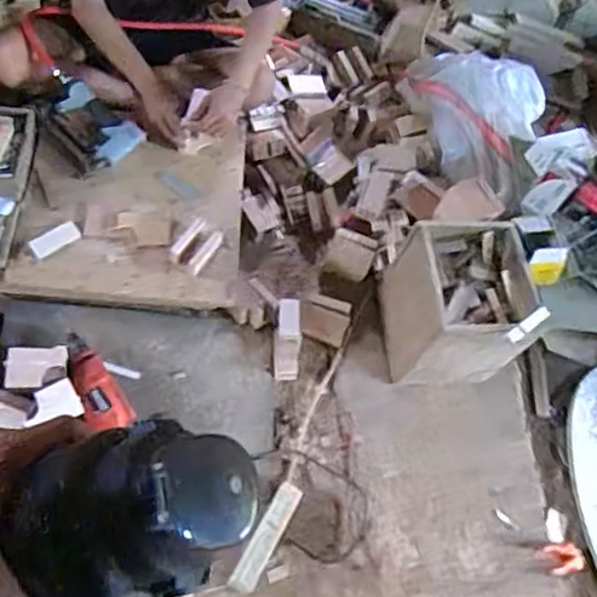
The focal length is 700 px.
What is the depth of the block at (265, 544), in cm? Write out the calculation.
Edges: (295, 485), (237, 592)
Real size ≈ 22.6 cm
Apparent size = √((295 − 237)² + (592 − 485)²) = 122 px
Distance from the camera = focal length × real size ÷ apparent size = 700 × 22.6 ÷ 122 = 129.7 cm
